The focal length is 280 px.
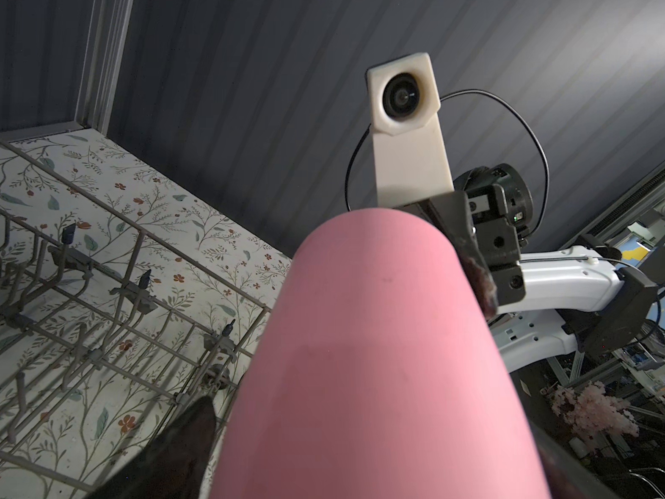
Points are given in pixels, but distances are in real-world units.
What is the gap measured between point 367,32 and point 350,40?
1.22 inches

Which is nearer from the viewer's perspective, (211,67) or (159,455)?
(159,455)

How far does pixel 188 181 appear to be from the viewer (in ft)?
2.25

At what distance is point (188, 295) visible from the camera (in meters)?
0.48

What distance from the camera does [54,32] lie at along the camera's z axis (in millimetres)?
492

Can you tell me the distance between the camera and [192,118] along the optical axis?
0.62 metres

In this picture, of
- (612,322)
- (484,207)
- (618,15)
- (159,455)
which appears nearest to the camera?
(159,455)

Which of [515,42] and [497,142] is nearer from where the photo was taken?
[515,42]

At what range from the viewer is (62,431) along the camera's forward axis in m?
0.30

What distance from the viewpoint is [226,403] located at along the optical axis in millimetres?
394

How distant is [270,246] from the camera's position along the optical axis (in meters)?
0.68

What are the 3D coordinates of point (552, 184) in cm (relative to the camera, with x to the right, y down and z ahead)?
(46.6, -12.9, 57.3)

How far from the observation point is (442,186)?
0.16 meters

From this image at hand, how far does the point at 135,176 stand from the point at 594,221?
0.97m

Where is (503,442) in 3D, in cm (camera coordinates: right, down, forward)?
(3.4, 3.5, 5.4)

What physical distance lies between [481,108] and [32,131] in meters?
0.81

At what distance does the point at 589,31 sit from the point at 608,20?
29mm

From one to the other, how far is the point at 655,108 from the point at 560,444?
2.95 meters

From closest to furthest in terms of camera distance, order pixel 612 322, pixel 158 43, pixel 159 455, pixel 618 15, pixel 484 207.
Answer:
pixel 159 455, pixel 484 207, pixel 612 322, pixel 618 15, pixel 158 43

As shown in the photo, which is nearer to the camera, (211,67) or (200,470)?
(200,470)

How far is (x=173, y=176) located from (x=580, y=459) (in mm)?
3461

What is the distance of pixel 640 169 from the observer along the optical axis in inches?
21.14

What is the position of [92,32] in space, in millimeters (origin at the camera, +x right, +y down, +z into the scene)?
(-434, -369, 543)
